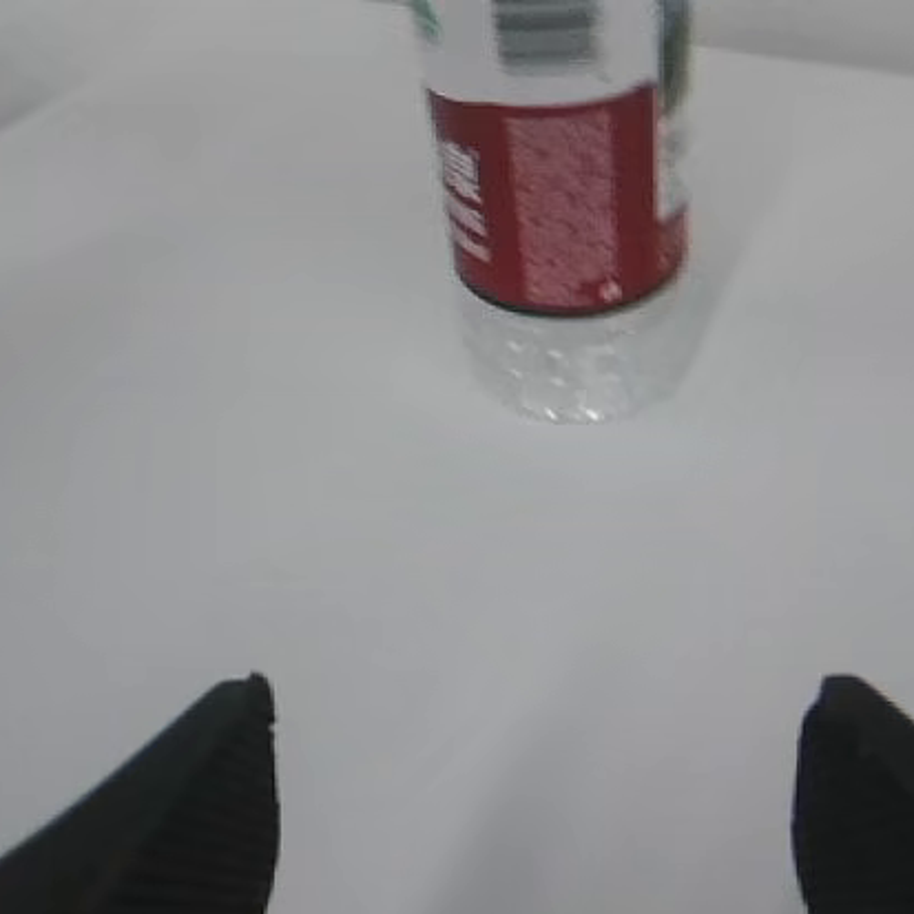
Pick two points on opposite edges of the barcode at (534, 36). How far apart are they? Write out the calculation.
Actual span ≈ 2.1 cm
Edges: (496, 36), (598, 36)
Span in the image = 598 - 496 = 102 px
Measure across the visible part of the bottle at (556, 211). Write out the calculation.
Actual span ≈ 5.8 cm
Edges: (448, 211), (687, 211)
Span in the image = 687 - 448 = 239 px
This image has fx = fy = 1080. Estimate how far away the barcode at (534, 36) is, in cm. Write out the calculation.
Distance = focal length · actual span / span in the image = 1080 · 2.1 / 102 = 22.2 cm
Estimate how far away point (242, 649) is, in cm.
24.3
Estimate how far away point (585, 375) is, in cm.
28.0
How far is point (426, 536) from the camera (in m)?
0.264
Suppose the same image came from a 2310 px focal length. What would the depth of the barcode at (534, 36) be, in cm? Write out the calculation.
Distance = focal length · actual span / span in the image = 2310 · 2.1 / 102 = 47.6 cm
